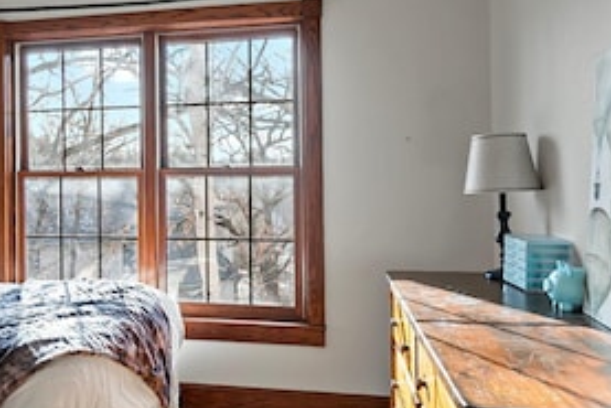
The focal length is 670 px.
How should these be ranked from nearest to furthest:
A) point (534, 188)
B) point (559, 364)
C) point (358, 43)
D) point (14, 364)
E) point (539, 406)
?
point (539, 406) < point (559, 364) < point (14, 364) < point (534, 188) < point (358, 43)

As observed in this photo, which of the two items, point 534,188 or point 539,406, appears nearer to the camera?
point 539,406

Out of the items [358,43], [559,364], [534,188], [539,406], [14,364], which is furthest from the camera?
[358,43]

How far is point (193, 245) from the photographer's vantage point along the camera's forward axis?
3821 millimetres

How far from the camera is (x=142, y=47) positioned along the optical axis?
3756mm

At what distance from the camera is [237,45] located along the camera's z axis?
12.4 feet

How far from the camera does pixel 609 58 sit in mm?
2104

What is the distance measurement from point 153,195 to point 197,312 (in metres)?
0.71

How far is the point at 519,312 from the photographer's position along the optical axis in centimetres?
224

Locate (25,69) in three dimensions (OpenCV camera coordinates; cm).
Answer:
(-173, -84, 386)

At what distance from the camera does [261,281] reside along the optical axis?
12.5 feet

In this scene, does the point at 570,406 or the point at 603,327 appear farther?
the point at 603,327

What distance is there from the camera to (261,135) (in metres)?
3.79

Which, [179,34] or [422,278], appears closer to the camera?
[422,278]

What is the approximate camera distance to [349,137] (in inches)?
145

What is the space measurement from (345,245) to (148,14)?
169 centimetres

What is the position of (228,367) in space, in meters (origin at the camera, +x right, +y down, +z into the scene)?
(-0.45, 0.90, 3.73)

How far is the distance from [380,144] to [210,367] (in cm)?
152

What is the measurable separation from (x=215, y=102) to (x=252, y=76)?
0.84ft

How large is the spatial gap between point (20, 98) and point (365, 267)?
7.43ft

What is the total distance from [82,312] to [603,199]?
181cm

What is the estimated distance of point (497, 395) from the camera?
139cm

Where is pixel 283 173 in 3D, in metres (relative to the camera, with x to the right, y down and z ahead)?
(-0.14, -0.17, 3.77)
